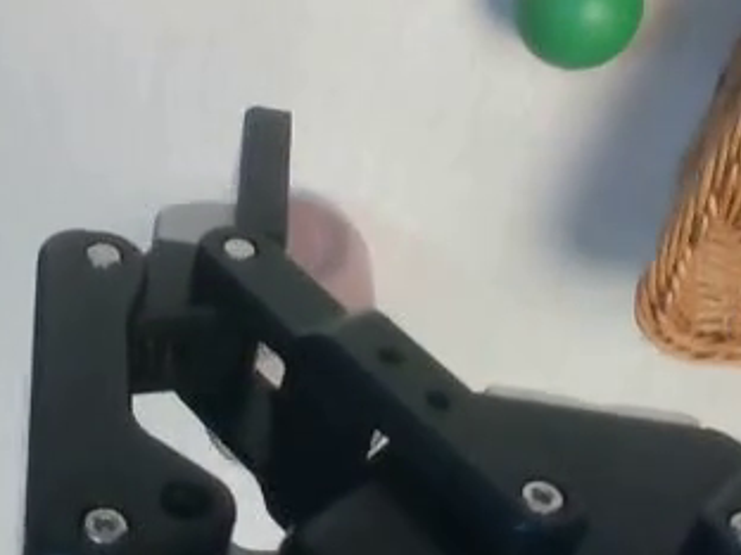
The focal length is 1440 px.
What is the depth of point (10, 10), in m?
0.513
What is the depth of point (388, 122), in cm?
55.2
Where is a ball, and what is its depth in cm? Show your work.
Location: (578, 1)
Edges: (516, 1), (642, 1)
Size in pixels = 642 − 516 = 126 px
Actual size ≈ 4.1 cm
Distance = focal length × actual size ÷ size in pixels = 1440 × 4.1 ÷ 126 = 46.9 cm
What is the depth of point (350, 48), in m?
0.528
